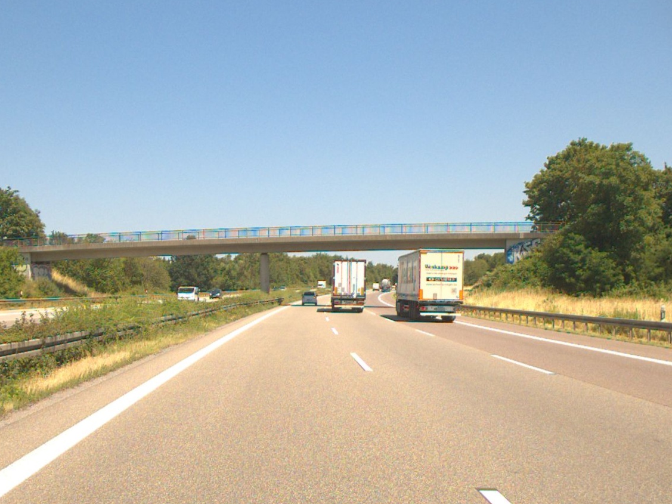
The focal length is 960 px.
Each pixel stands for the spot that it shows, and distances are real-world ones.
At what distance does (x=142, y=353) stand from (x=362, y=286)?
51562 millimetres

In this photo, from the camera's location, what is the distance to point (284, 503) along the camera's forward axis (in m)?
6.97

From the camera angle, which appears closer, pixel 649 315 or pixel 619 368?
pixel 619 368

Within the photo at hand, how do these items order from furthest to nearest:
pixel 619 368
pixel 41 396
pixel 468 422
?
pixel 619 368 → pixel 41 396 → pixel 468 422

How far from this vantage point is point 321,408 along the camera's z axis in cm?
1272

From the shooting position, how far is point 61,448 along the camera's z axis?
9.25 meters

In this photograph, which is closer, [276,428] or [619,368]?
[276,428]

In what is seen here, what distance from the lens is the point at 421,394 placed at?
48.5ft

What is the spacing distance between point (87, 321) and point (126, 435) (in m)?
12.3

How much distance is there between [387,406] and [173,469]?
535 cm

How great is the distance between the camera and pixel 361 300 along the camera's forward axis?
245ft

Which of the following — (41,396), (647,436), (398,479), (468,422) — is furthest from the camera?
(41,396)

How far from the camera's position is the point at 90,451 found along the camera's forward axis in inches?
359

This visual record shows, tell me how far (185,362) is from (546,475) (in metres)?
13.5

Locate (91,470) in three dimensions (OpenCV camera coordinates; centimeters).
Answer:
(-208, 177, 811)

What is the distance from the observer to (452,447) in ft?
31.5

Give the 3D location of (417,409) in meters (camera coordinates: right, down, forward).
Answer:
(1.08, 1.99, 12.74)

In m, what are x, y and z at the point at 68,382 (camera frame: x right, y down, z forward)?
(-4.43, 2.05, 15.78)

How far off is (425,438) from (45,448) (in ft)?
12.8

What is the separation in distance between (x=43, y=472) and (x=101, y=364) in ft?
38.0

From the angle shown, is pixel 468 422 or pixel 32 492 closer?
pixel 32 492

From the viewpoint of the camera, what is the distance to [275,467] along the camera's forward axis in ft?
27.4

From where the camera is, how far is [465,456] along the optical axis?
359 inches
